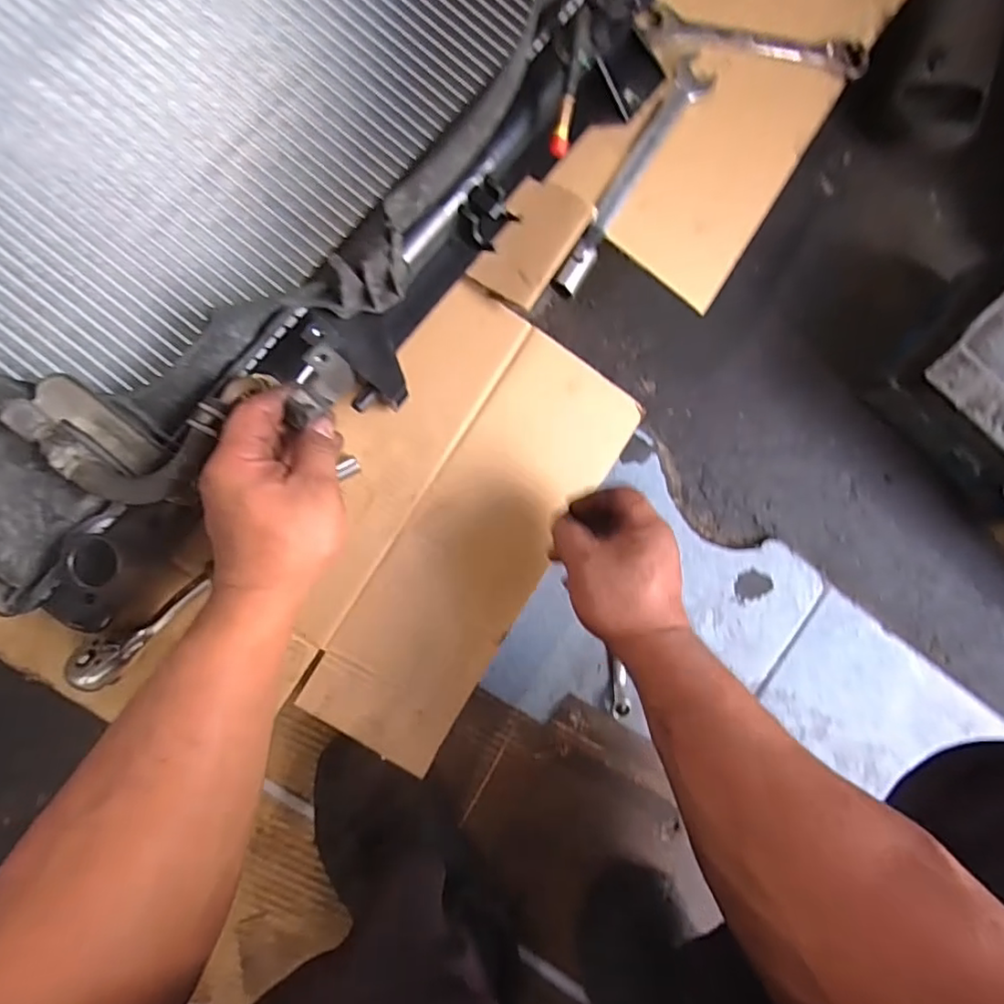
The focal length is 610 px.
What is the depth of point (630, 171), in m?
0.498
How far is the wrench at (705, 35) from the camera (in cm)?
53.0
